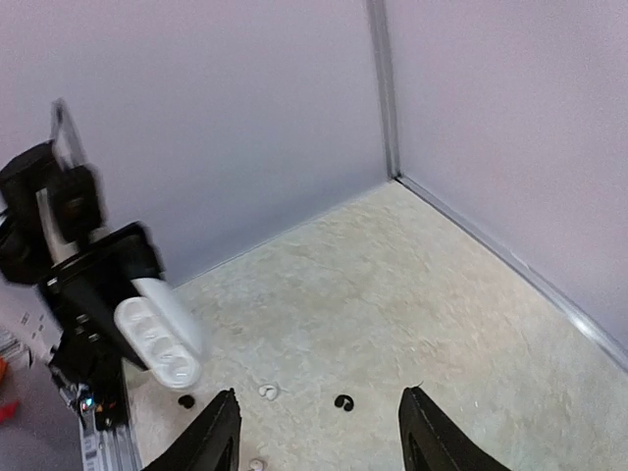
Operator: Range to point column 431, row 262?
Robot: Close to 58.1 cm.
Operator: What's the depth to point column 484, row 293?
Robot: The camera is 50.6 cm from point column 484, row 293.
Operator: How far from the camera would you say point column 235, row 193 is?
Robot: The camera is 66.6 cm from point column 235, row 193.
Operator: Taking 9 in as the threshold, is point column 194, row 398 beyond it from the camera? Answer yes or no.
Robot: yes
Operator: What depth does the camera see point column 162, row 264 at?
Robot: 66.7 cm.
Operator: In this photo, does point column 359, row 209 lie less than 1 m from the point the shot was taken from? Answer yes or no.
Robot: yes
